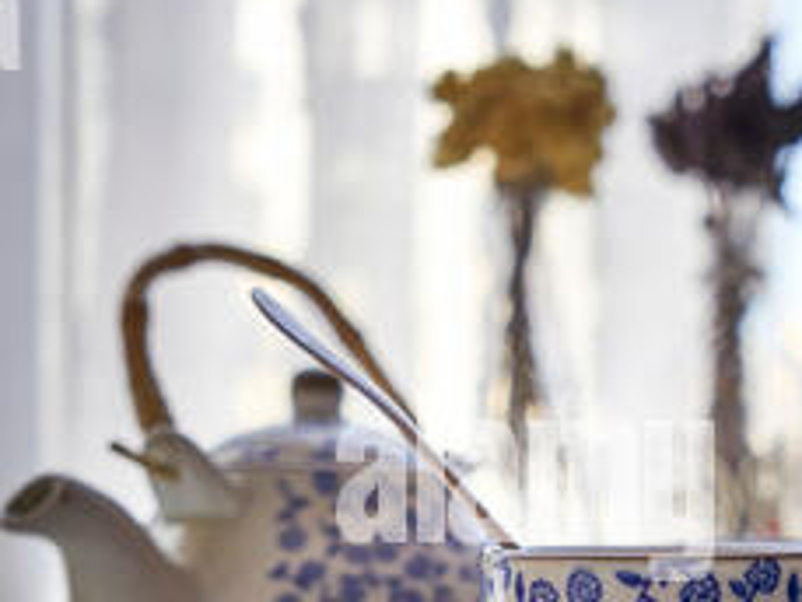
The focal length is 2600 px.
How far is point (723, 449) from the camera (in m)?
0.858
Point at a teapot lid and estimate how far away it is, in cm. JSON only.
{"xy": [309, 435], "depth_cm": 80.9}
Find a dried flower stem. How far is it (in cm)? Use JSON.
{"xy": [730, 362], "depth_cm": 86.5}
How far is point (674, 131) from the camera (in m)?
0.866
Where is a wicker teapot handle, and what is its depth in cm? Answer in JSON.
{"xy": [218, 257], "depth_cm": 80.8}
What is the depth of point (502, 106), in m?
0.857
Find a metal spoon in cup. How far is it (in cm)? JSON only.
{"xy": [383, 407], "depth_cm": 66.1}
